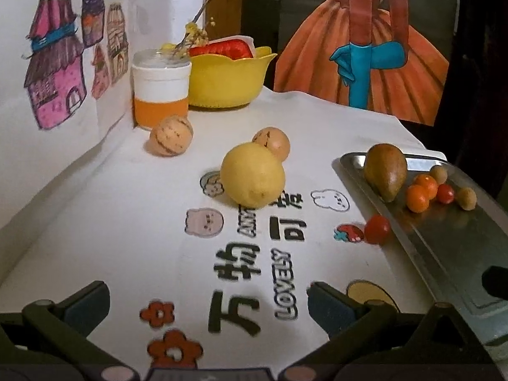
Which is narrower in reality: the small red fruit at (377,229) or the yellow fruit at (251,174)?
The small red fruit
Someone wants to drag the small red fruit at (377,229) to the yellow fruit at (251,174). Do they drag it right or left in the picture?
Left
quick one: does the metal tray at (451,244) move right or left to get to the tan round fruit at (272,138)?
Left
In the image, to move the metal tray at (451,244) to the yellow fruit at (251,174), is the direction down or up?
Up
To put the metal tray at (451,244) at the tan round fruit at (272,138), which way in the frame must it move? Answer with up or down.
Up
